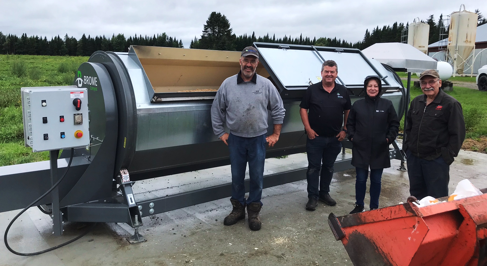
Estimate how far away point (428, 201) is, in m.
2.490
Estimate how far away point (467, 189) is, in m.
2.492
